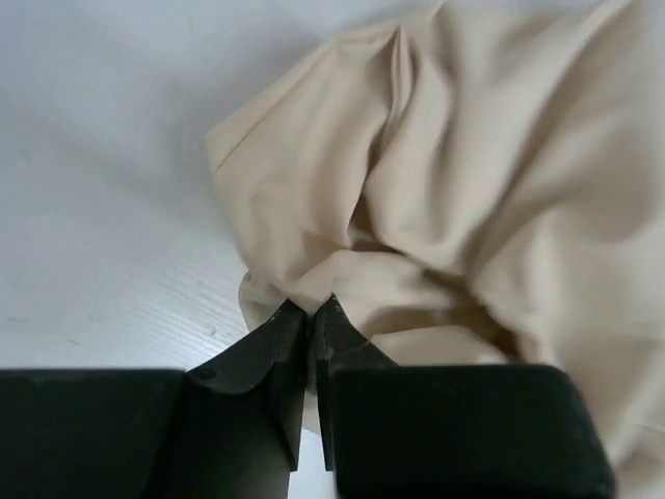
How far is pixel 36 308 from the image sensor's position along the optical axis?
0.18 metres

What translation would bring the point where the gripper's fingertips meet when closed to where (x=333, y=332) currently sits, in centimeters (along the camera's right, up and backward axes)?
(0.5, -0.3, 4.8)

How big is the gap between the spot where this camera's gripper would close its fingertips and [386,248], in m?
0.05

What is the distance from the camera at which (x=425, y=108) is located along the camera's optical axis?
0.17 m

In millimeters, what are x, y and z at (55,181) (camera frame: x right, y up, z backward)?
(-116, 31, -167)

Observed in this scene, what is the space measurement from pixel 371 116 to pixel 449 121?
0.117 feet

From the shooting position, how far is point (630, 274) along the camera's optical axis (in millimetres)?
177

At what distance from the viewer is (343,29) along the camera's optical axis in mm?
183

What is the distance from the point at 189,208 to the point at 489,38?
153 mm

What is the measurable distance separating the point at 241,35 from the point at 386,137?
0.247ft

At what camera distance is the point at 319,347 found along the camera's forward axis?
0.10 metres

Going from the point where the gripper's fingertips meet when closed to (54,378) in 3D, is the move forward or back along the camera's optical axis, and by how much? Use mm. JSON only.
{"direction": "back", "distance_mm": 116}

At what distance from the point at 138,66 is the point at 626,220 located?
0.713 feet

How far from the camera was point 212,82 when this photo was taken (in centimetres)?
17.3

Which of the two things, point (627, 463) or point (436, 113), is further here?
point (627, 463)

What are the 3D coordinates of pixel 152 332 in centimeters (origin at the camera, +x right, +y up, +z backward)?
(-8.9, -3.7, -19.7)

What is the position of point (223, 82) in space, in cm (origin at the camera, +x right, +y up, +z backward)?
(-4.8, 7.5, -17.5)

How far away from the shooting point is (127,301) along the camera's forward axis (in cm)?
18.9

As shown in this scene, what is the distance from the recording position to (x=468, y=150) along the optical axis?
17.7cm

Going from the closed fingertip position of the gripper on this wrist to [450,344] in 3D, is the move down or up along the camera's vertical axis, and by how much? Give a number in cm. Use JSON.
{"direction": "down", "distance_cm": 2.4}

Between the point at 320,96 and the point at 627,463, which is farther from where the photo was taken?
the point at 627,463

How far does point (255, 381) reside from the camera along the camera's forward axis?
2.70 inches

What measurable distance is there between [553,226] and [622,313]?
0.05 metres

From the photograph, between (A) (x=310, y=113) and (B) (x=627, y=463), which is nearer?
(A) (x=310, y=113)
